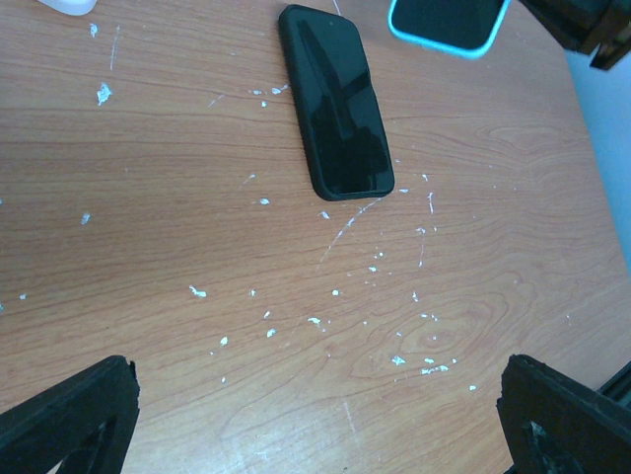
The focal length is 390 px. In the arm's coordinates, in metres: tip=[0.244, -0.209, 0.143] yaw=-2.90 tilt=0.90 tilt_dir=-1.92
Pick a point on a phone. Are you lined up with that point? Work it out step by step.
Phone: pixel (342, 132)
Spot straight below the gripper: (170, 362)
Gap right in the image ≈ 0.106 m
Gap up in the image ≈ 0.161 m
Image right, in the arm's axes = (cos(yaw), sin(yaw)) = (cos(-2.90), sin(-2.90)) = (-0.971, -0.239)
Image up, in the arm's axes = (-sin(yaw), cos(yaw)) = (0.239, -0.971)
Move = gap right × image right + gap up × image up = 0.106 × (-0.971, -0.239) + 0.161 × (0.239, -0.971) = (-0.064, -0.182) m
Target = tip + move = (0.244, -0.209) + (-0.064, -0.182) = (0.180, -0.391) m
Length of the move = √((-0.064)² + (-0.182)²) = 0.193 m
Lined up (within 0.02 m)? 0.193 ≥ 0.02, so no
